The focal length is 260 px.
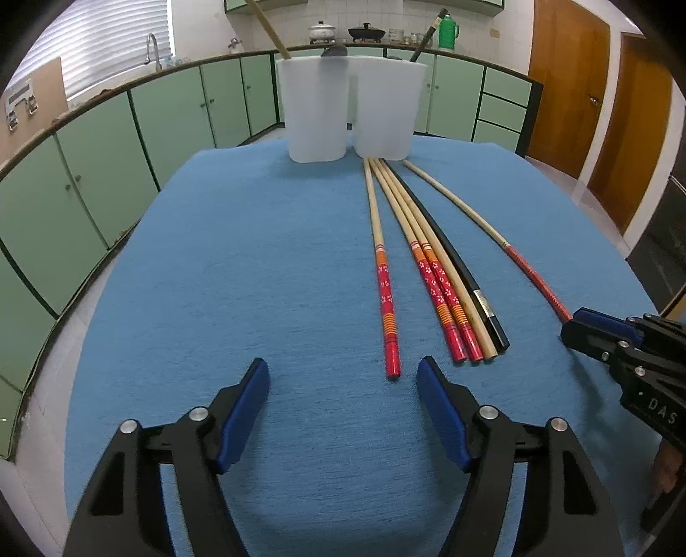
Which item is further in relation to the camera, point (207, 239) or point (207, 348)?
point (207, 239)

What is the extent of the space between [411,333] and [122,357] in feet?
0.573

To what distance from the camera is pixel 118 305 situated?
0.466 ft

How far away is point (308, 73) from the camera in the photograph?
0.176 meters

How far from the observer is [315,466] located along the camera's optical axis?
0.299 ft

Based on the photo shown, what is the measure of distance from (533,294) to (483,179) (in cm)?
17.4

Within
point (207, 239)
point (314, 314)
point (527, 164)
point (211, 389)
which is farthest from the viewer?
point (527, 164)

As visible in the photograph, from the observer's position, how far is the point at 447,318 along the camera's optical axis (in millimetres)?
132

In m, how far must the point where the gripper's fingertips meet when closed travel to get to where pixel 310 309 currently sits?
0.032

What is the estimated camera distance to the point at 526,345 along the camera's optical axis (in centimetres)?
12.4

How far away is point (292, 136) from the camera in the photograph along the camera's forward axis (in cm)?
23.7

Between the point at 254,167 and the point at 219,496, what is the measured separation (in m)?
0.300

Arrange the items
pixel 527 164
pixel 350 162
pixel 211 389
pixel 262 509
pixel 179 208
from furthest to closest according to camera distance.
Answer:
1. pixel 527 164
2. pixel 350 162
3. pixel 179 208
4. pixel 211 389
5. pixel 262 509

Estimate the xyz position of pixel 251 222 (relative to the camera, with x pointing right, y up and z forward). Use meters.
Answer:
(-0.072, 0.055, 0.194)

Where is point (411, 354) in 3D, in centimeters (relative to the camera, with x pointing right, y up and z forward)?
(3.4, -3.1, 12.4)

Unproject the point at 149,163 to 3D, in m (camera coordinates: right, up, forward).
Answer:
(-1.005, 0.664, 0.970)

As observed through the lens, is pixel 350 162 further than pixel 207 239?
Yes

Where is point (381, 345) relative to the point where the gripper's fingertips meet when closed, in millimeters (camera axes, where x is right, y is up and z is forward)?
(20, 8, -3)

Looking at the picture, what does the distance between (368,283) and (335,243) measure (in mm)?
41

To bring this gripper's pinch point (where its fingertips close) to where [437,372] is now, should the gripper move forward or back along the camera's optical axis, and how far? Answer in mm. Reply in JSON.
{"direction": "back", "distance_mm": 34}

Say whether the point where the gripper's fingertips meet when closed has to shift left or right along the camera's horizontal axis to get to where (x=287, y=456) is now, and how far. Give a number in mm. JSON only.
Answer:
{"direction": "left", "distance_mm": 23}

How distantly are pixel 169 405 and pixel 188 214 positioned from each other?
175 millimetres

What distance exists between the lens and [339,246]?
6.85 inches

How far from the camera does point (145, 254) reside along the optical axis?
17.6 cm

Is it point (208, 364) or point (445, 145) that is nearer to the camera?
point (208, 364)

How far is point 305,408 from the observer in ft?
0.354

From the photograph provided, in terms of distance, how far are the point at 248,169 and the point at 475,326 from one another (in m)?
0.274
